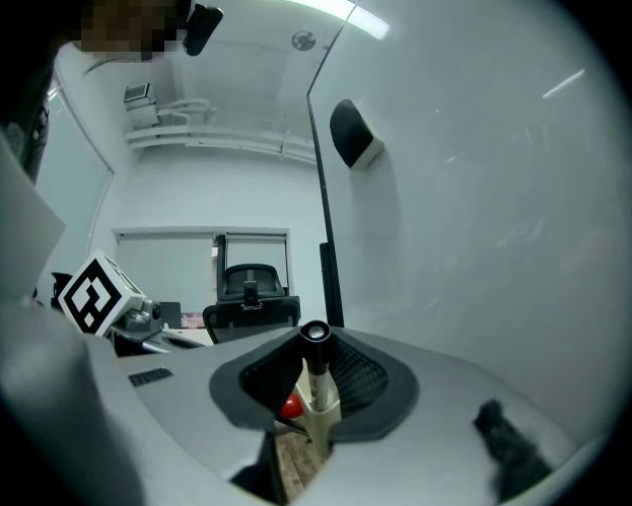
Prompt: Camera-to-surface at (446,163) range (m)?
Response: approximately 0.09m

Prompt: Camera-to-surface at (317,204) range (m)?
Response: approximately 2.17m

Prompt: Camera-to-surface at (221,263) range (m)?
Response: approximately 1.64m

Prompt: Camera-to-surface at (394,286) range (m)?
Response: approximately 0.15m

